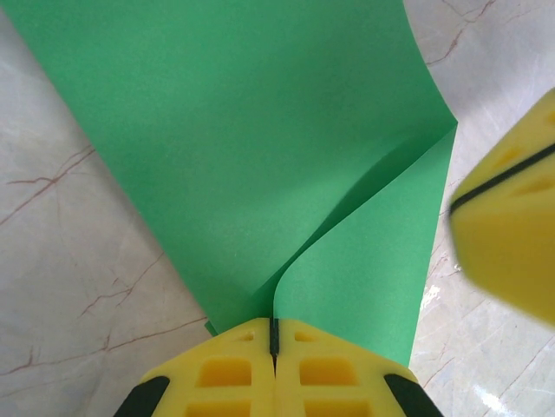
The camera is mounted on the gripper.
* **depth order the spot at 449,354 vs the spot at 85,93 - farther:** spot at 449,354
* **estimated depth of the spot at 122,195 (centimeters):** 7.7
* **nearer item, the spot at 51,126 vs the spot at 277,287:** spot at 51,126
